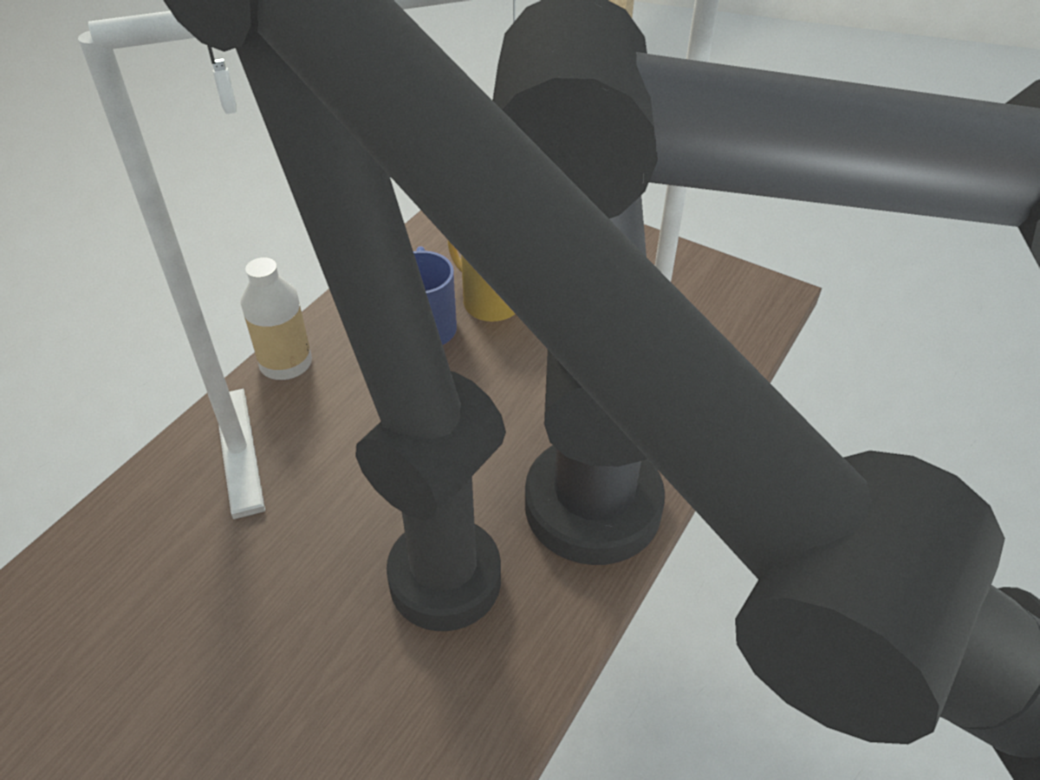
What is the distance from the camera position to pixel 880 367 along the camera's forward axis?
6.502ft

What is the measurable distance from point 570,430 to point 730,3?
2922mm

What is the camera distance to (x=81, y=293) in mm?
2127

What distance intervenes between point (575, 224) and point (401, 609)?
490 mm

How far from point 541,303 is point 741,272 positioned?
78.6 centimetres

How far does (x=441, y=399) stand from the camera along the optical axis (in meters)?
0.61

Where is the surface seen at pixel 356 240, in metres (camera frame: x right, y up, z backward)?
(-0.095, 0.087, -0.522)

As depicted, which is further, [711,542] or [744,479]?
[711,542]

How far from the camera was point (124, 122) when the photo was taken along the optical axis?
0.62 metres

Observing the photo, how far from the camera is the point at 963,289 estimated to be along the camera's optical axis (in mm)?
2163

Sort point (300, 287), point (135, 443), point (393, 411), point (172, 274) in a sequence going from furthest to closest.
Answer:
point (300, 287)
point (135, 443)
point (172, 274)
point (393, 411)

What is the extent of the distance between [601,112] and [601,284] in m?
0.17

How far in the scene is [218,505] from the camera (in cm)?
85.9

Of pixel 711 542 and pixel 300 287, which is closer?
pixel 711 542

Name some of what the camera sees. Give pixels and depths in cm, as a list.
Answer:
- plug [224, 87]: 63.3 cm

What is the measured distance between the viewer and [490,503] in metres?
0.86

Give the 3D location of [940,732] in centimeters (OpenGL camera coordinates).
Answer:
(67.1, -54.7, -142.5)

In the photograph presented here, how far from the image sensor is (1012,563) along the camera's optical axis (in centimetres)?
163.9
